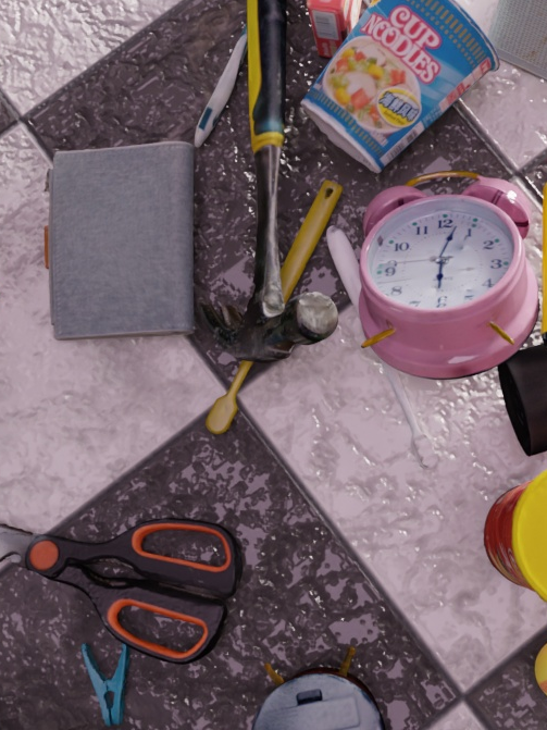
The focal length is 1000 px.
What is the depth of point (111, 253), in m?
0.657
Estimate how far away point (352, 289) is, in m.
0.665
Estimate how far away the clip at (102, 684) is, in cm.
64.1
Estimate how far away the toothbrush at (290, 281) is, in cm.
67.9
